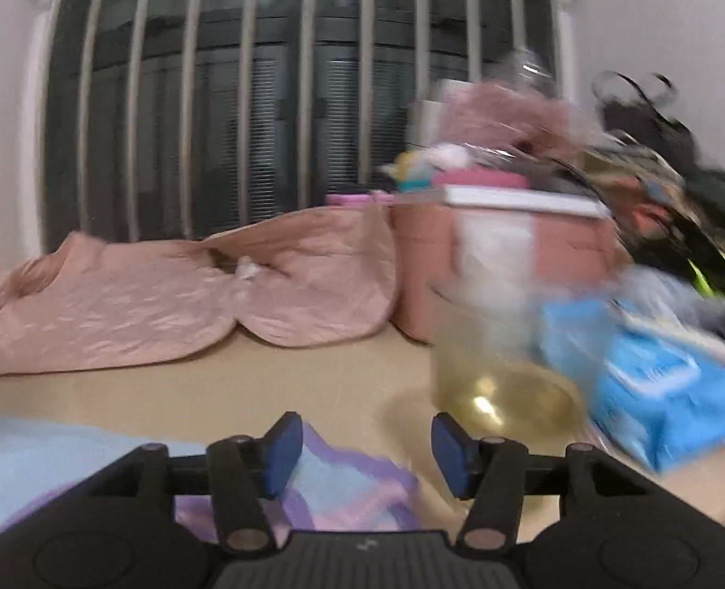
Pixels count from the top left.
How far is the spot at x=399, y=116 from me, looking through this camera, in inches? 35.0 in
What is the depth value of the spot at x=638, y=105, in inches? 23.8 in
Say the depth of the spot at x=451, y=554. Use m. 0.050 m
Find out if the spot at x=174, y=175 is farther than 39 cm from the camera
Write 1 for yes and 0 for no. 1
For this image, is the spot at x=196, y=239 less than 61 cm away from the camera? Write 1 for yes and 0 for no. 0
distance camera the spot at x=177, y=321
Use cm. 44.2 cm
